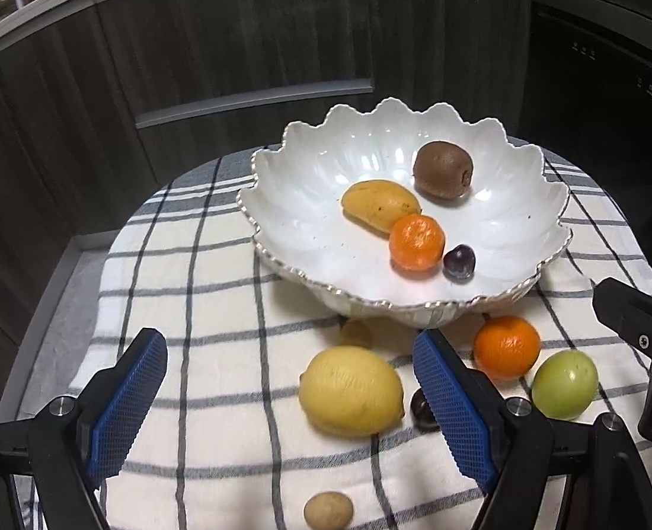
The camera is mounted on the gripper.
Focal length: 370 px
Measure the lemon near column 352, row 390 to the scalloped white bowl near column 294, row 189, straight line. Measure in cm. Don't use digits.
Twenty-two centimetres.
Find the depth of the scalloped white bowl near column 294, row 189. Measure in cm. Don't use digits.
Thirty-six centimetres.
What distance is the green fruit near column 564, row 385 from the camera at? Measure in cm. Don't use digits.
Nineteen centimetres.
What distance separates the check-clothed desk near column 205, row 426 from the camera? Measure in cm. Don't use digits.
Twenty-two centimetres.
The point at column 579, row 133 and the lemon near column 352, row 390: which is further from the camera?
The point at column 579, row 133.
